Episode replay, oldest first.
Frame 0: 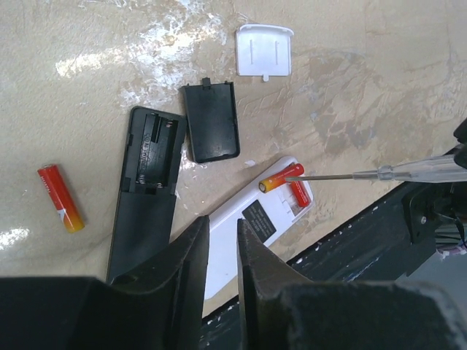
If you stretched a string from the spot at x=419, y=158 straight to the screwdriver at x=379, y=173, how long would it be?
~0.237 m

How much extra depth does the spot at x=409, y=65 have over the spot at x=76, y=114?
~0.136 m

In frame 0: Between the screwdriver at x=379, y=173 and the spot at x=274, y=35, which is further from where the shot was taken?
the spot at x=274, y=35

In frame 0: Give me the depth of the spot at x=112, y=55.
~0.176 m

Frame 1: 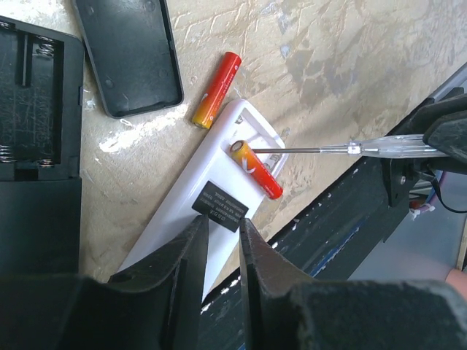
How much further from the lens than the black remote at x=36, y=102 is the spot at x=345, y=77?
~0.127 m

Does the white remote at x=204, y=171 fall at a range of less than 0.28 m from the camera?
yes

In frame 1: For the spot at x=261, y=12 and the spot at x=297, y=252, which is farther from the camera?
the spot at x=297, y=252

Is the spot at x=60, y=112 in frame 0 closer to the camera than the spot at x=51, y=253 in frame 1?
no

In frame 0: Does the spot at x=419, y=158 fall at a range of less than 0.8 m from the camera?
yes

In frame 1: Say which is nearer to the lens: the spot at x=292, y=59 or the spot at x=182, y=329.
the spot at x=182, y=329

